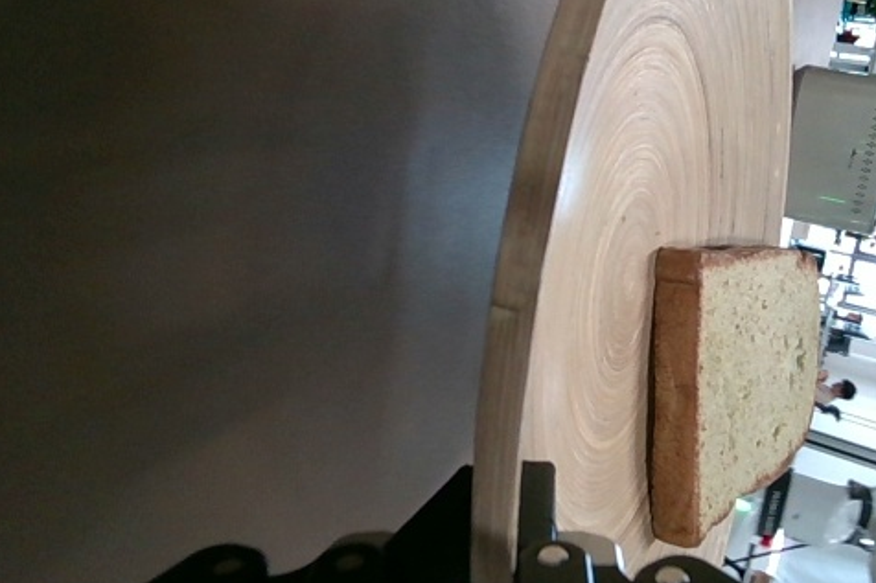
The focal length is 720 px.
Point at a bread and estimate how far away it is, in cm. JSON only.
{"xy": [735, 315], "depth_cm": 28.0}
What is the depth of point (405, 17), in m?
0.249
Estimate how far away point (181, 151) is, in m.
0.179
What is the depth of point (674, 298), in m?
0.264
